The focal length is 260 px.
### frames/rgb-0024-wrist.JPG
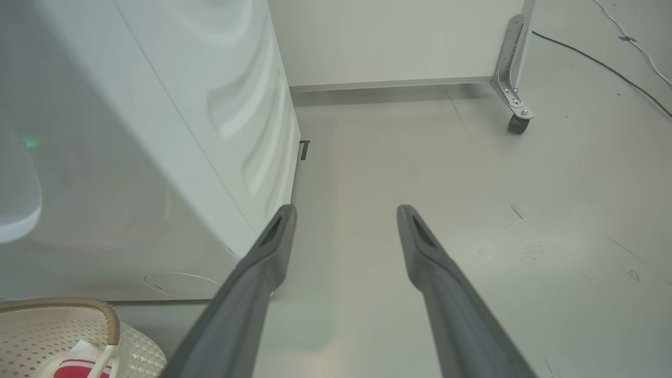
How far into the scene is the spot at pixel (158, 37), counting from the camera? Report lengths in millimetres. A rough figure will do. ~192mm
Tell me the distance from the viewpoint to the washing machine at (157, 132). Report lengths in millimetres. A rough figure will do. ~188mm
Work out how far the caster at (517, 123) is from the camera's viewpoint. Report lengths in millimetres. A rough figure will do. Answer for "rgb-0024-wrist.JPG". ~629mm
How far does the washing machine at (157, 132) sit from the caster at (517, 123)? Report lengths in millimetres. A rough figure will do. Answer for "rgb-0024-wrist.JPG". ~741mm
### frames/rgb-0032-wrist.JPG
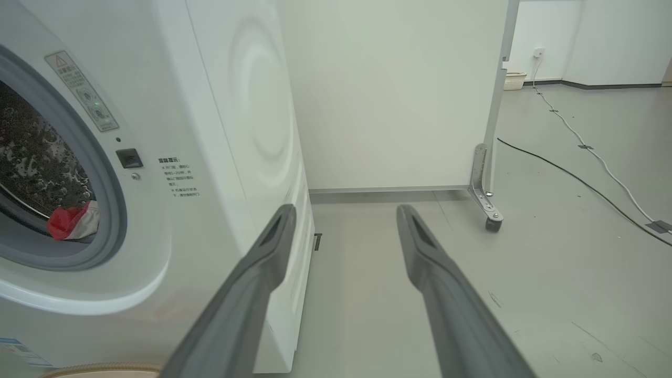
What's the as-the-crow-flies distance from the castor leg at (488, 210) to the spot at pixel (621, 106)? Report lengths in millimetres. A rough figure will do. ~1925mm
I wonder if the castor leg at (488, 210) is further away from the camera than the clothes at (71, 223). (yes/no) yes
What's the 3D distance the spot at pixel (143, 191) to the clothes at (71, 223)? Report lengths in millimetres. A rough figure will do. ~243mm
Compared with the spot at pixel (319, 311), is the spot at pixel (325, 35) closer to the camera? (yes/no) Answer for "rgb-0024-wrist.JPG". no
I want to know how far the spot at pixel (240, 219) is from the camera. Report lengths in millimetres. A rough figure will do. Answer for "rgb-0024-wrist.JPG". ~313mm
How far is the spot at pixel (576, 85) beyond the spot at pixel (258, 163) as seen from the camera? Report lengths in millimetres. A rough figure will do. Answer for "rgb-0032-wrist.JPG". ~1858mm
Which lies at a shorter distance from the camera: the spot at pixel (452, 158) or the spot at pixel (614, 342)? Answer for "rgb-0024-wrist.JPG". the spot at pixel (614, 342)
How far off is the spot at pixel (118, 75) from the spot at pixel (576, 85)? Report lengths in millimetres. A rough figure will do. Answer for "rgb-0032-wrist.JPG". ~3237mm
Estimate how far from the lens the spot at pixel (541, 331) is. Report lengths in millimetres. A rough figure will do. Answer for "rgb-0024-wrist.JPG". ~355mm
